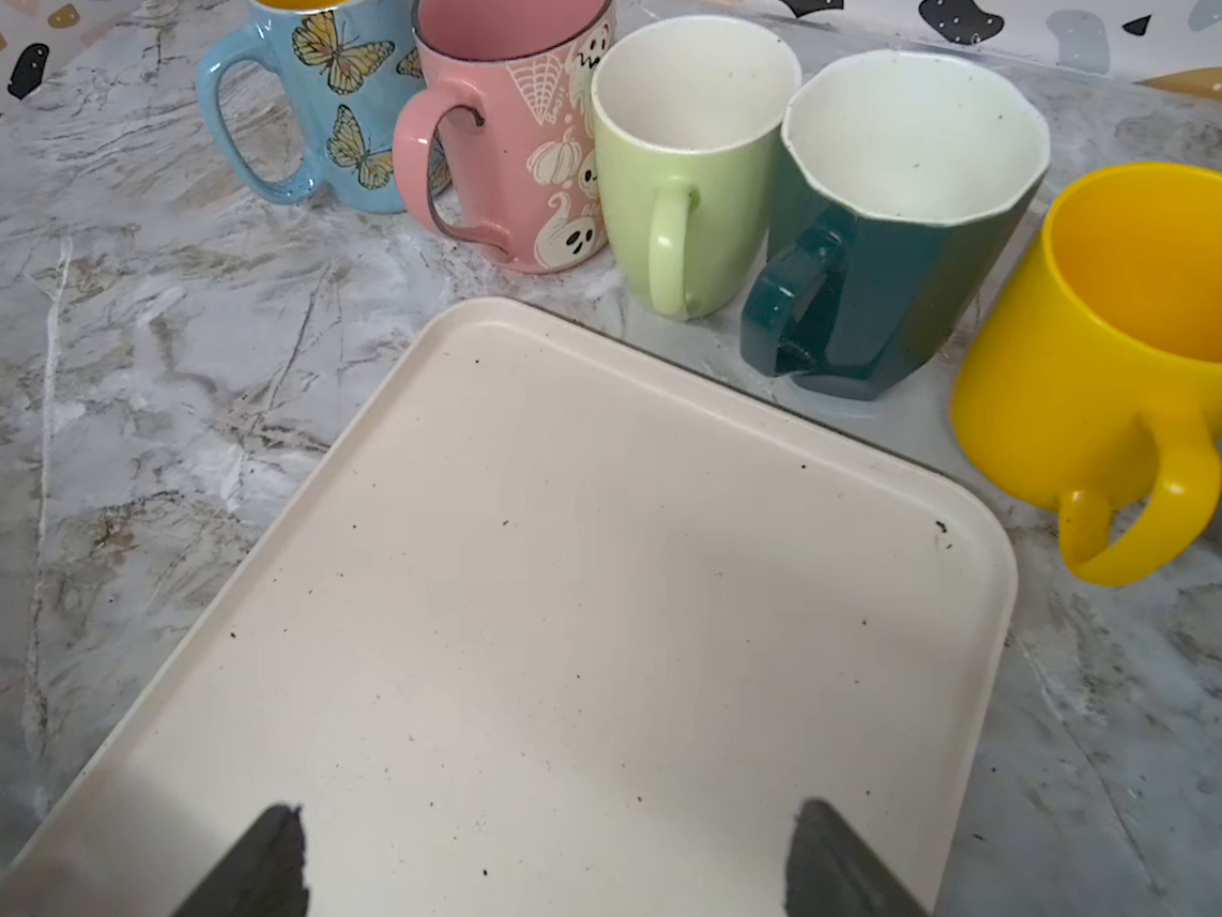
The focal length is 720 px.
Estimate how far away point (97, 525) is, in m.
0.338
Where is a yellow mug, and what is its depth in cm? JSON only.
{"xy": [1136, 351], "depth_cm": 20.9}
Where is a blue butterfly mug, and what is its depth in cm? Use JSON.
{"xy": [336, 59], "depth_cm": 34.0}
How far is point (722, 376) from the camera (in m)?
0.338
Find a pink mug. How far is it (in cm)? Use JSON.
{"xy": [513, 126], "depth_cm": 30.4}
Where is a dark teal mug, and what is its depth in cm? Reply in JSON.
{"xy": [892, 239], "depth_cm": 23.1}
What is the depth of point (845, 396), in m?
0.318
